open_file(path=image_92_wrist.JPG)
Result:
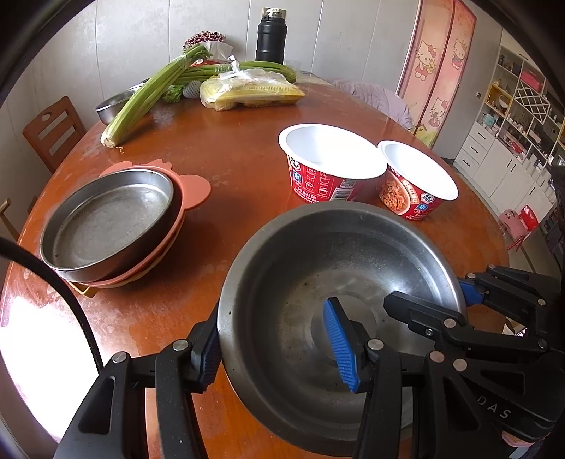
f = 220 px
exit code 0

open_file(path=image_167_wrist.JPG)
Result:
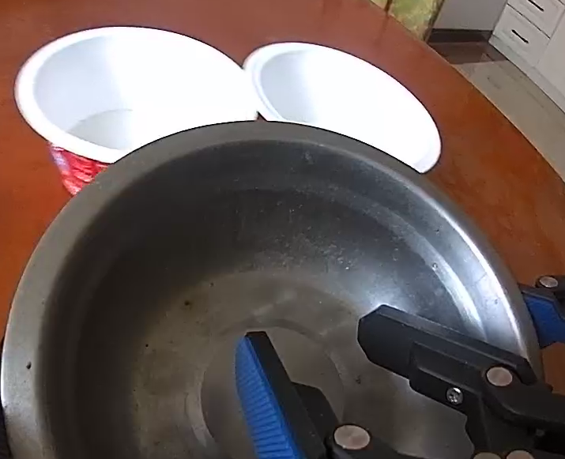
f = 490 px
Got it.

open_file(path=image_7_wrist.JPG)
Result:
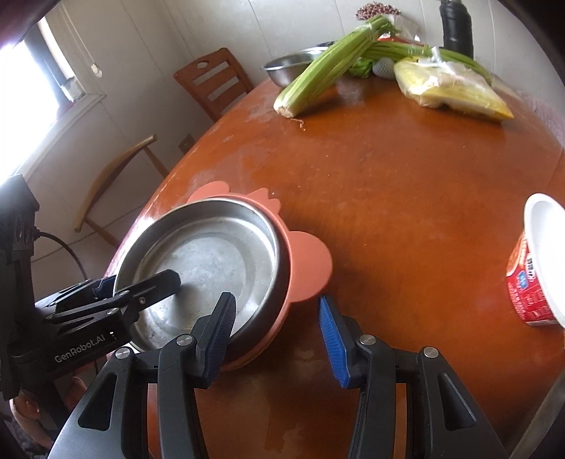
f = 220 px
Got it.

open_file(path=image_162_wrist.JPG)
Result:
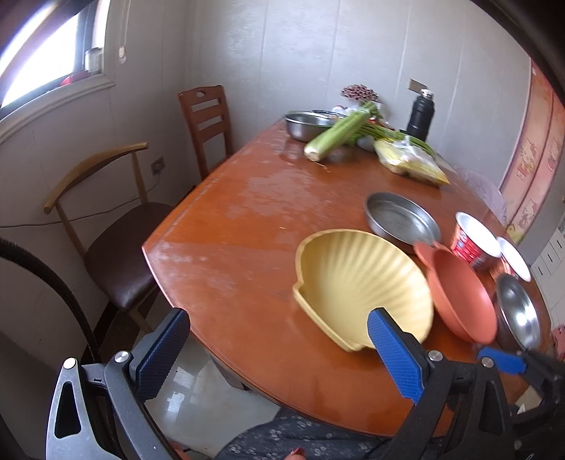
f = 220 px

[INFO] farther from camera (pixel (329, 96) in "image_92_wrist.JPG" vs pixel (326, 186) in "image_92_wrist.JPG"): Pixel (329, 96) in "image_92_wrist.JPG".
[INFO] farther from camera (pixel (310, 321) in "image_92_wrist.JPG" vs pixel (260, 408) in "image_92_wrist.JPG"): Pixel (310, 321) in "image_92_wrist.JPG".
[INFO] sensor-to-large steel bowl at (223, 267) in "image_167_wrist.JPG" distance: 15.4 centimeters.
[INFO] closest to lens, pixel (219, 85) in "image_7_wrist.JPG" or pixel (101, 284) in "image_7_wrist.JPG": Pixel (101, 284) in "image_7_wrist.JPG".
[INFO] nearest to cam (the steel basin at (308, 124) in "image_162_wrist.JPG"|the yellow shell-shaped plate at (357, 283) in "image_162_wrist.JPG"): The yellow shell-shaped plate.
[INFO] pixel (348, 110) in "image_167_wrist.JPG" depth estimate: 29.3 centimeters.
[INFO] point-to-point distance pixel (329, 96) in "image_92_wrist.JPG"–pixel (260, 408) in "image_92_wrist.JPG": 69.8 centimeters.
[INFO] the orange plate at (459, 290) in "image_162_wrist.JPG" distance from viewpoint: 21.7 centimeters.
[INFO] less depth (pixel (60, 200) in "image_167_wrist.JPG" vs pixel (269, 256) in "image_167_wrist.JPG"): Pixel (269, 256) in "image_167_wrist.JPG".
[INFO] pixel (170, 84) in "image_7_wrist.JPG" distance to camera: 83.0 centimeters.
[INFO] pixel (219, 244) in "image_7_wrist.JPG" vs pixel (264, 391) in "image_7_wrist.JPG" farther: Pixel (219, 244) in "image_7_wrist.JPG".
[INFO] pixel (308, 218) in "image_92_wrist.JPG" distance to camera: 13.3 centimeters.
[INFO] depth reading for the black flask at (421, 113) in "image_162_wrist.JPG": 60.9 centimeters.
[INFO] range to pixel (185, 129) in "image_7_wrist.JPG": 101.9 centimeters.
